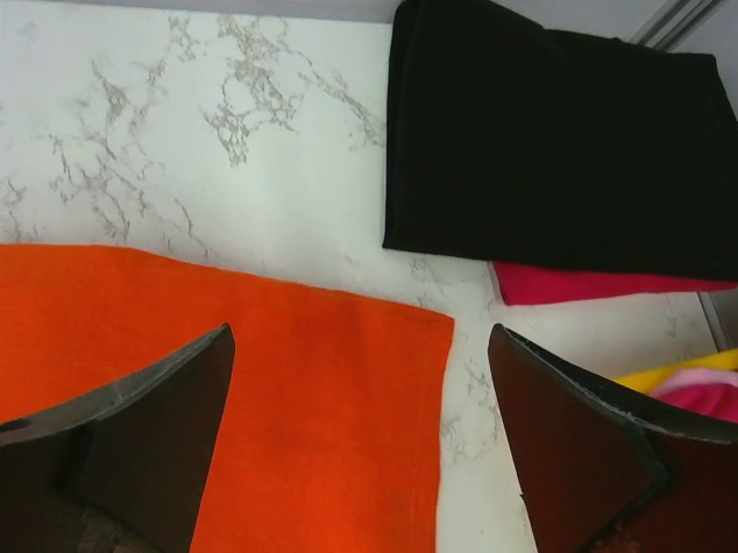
Input: What is the depth value of the red shirt located at 601,284, in cm?
Output: 33.6 cm
Input: What is the depth value of pixel 641,212, in cm?
Output: 33.9 cm
Input: What is the depth value of pixel 506,374, in cm?
Output: 13.4 cm
Input: What is the depth value of pixel 539,16, in cm?
Output: 42.9 cm
Input: What is the depth value of pixel 707,115, in cm?
Output: 37.6 cm
Input: What is the depth value of pixel 437,274, in cm?
Output: 33.1 cm
